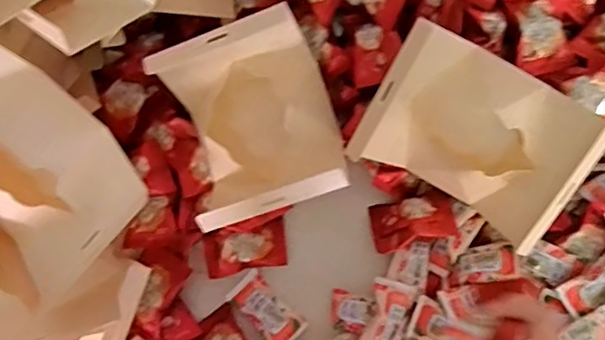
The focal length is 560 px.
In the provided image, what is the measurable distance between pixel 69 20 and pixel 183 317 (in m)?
0.28

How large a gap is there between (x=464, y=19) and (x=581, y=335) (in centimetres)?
28.7

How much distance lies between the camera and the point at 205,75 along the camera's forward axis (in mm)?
498

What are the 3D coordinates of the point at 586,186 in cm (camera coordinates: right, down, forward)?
(26.5, 1.5, 50.2)

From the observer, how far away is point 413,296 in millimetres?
511

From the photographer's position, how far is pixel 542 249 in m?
0.49

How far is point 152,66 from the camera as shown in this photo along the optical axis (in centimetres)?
47.4

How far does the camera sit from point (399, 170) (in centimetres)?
52.7

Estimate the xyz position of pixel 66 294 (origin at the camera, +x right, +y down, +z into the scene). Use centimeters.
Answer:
(-19.7, 10.6, 49.6)

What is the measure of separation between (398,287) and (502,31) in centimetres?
24.8

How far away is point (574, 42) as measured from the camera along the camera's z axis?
1.579ft

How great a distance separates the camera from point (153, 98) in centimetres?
56.7

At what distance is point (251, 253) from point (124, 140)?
16.6cm

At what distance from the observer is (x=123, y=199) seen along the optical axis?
1.462 ft

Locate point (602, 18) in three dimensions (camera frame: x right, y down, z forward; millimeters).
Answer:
(259, -131, 464)

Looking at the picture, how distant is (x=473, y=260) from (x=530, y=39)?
0.666ft

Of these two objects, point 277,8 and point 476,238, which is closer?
point 277,8

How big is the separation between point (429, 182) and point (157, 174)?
0.26 metres

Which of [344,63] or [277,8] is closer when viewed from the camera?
[277,8]

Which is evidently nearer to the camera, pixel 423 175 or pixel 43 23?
pixel 43 23

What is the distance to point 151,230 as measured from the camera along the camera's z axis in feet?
1.80
